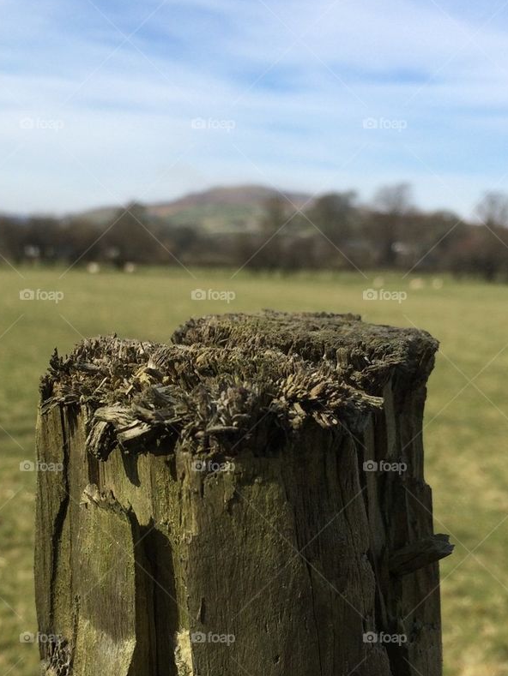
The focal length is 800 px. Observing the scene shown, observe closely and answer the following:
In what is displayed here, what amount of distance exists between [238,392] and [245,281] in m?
56.8

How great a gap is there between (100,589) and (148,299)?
112ft

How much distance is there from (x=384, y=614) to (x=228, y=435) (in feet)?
1.70

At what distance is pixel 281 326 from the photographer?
2074mm

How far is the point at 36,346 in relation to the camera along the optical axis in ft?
65.6

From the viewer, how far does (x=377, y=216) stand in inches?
2280

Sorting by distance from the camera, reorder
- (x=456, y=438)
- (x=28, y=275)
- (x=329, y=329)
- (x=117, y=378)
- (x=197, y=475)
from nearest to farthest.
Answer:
(x=197, y=475), (x=117, y=378), (x=329, y=329), (x=456, y=438), (x=28, y=275)

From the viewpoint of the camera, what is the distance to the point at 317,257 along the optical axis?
200 feet

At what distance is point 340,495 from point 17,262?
63.4 meters

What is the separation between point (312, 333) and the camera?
6.26 feet

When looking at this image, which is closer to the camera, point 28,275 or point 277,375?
point 277,375

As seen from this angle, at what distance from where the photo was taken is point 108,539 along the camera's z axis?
4.95ft

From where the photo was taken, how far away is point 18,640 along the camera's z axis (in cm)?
518

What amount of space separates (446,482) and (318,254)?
5141 cm

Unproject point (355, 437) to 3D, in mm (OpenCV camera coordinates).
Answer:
(188, 186, 1494)

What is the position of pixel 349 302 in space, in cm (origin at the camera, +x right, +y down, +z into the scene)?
(421, -155, 3622)

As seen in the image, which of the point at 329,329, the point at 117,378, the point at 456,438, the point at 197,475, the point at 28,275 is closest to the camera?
the point at 197,475

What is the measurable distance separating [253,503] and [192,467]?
12 cm

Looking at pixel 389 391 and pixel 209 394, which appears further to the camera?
pixel 389 391

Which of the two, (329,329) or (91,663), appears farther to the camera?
(329,329)

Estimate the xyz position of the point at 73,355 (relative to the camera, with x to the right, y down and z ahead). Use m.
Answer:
(-0.40, 0.04, 1.75)

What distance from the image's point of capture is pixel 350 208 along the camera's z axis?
59.2 m

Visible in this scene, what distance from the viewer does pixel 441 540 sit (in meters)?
1.65
